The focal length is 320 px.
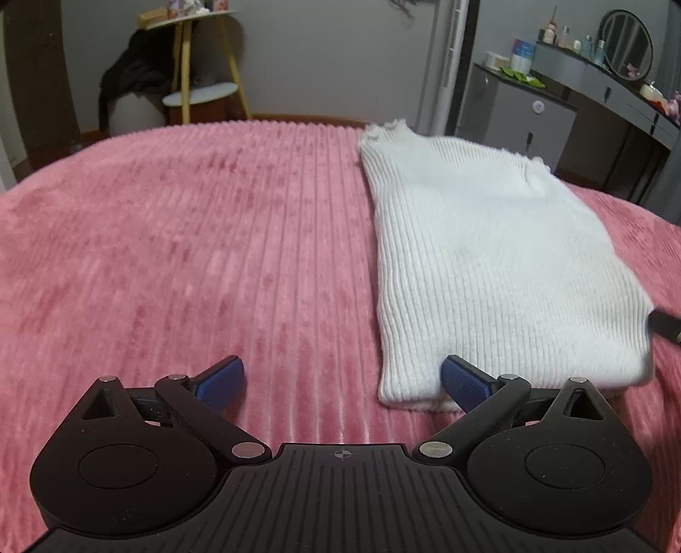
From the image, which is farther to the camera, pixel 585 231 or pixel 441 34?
pixel 441 34

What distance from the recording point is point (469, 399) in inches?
4.37

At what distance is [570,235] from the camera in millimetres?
189

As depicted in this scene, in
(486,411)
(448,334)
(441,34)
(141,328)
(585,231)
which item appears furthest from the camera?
(441,34)

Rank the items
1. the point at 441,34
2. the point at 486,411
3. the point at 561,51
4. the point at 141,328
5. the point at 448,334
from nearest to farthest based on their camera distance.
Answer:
the point at 486,411
the point at 448,334
the point at 141,328
the point at 561,51
the point at 441,34

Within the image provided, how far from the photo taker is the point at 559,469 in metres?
0.045

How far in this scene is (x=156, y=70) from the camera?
1102mm

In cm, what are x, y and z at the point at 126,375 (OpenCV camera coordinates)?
(-12.3, 5.5, 14.7)

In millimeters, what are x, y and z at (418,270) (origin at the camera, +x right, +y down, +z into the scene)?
(41, -5, 164)

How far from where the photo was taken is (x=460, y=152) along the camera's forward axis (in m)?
0.272

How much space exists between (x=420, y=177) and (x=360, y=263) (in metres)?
0.082

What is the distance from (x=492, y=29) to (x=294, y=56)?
3.286ft

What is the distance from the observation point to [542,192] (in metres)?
0.237

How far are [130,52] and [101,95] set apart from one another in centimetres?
26.8

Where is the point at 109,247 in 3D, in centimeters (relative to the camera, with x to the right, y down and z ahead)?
(-19.0, -2.7, 21.1)

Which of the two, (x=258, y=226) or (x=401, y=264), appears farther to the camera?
(x=258, y=226)

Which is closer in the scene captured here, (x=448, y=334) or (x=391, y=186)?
(x=448, y=334)

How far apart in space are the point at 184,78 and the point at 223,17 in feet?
1.618

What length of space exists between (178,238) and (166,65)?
1.558 m

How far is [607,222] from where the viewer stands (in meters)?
0.303

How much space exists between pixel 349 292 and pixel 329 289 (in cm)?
1.3

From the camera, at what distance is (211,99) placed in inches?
47.52

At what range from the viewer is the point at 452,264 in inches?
6.46
